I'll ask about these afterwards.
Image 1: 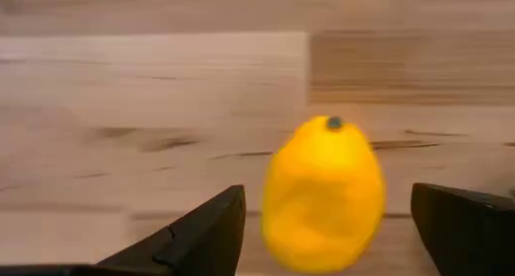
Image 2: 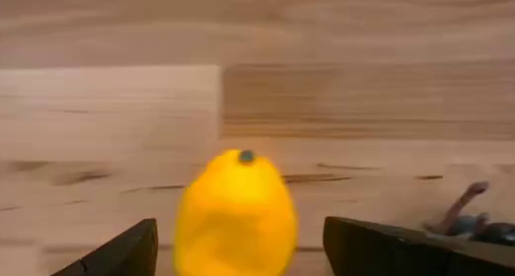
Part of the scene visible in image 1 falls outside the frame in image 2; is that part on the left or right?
left
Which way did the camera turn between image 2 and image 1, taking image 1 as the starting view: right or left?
right
